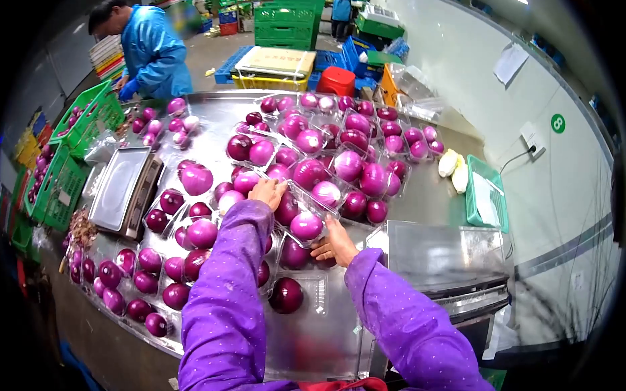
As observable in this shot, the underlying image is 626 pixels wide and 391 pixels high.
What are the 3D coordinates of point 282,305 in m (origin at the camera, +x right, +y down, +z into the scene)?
(-0.075, 0.270, 0.452)

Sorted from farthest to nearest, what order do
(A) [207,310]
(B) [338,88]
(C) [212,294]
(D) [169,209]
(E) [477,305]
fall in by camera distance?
(B) [338,88] → (D) [169,209] → (E) [477,305] → (C) [212,294] → (A) [207,310]

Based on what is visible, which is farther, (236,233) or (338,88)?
(338,88)

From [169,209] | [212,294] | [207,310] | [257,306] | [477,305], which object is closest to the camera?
[207,310]

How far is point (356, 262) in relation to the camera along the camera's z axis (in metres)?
0.37

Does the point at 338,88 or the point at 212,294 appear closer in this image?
the point at 212,294

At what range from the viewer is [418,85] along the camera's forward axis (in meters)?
1.20

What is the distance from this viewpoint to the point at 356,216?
2.063 feet

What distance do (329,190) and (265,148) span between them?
22.1 cm

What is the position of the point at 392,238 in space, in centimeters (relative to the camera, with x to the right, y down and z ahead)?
(18.7, 10.1, 45.0)

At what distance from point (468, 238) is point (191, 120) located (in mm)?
1059

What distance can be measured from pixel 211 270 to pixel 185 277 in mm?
195

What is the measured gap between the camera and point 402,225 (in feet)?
1.54

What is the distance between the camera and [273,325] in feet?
1.54

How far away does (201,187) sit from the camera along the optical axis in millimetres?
511

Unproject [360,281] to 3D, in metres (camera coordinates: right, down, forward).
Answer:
(0.088, 0.161, 0.356)

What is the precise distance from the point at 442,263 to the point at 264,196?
47.1cm

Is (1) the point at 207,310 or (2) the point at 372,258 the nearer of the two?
(1) the point at 207,310

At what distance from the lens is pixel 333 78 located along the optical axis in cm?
152.4

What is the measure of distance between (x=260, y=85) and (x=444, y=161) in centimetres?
125.8

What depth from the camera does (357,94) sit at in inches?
73.51

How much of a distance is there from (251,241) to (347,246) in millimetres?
194

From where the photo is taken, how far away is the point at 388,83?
149.6 cm
